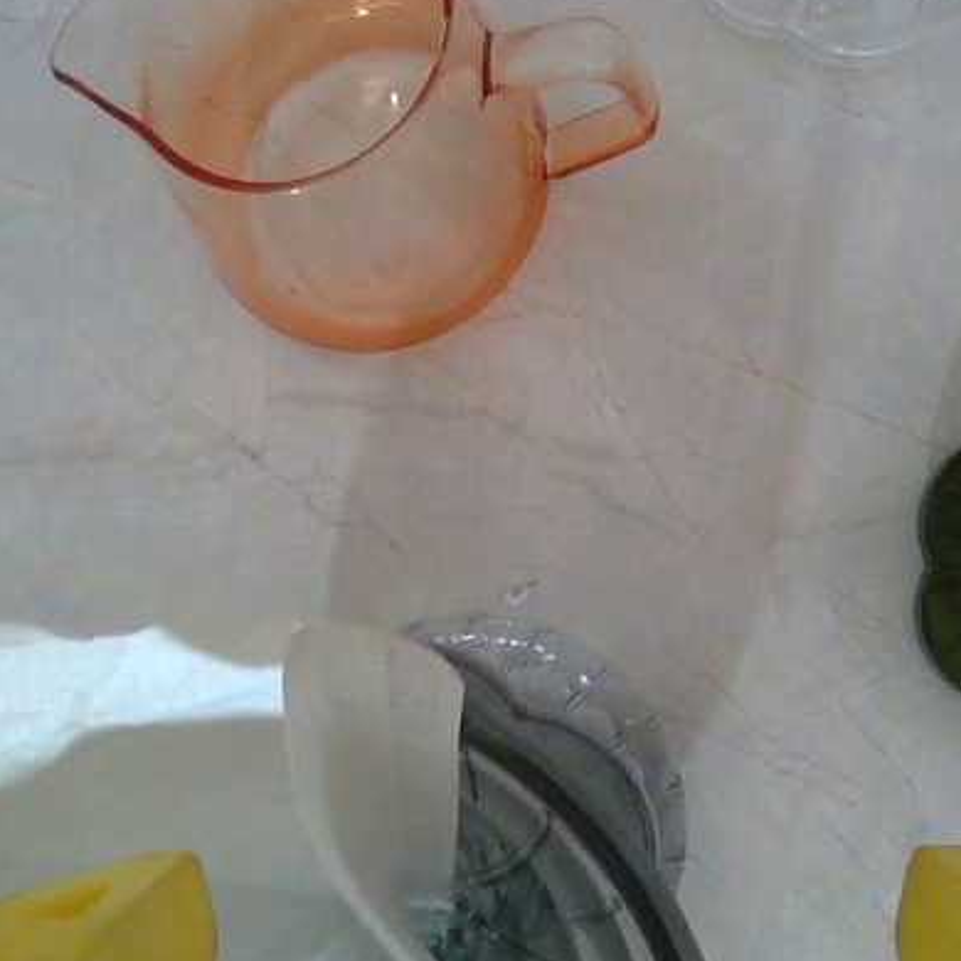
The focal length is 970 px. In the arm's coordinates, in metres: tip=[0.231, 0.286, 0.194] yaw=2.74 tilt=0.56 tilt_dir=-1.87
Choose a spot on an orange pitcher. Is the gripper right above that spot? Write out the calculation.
Orange pitcher: at (232, 35)
Spot straight below the gripper: (591, 728)
Offset right in the picture ≈ -0.104 m
Offset up in the picture ≈ 0.206 m
Picture right, in the arm's axes = (cos(yaw), sin(yaw)) = (cos(2.74), sin(2.74)) = (-0.920, 0.391)
Picture up, in the arm's axes = (-sin(yaw), cos(yaw)) = (-0.391, -0.920)
Move = offset right × picture right + offset up × picture up = -0.104 × (-0.920, 0.391) + 0.206 × (-0.391, -0.920) = (0.015, -0.230) m
Target = tip + move = (0.231, 0.286) + (0.015, -0.230) = (0.246, 0.056) m
Distance to move = √(0.015² + (-0.230)²) = 0.230 m
Lined up (within 0.02 m)? 0.230 ≥ 0.02, so no
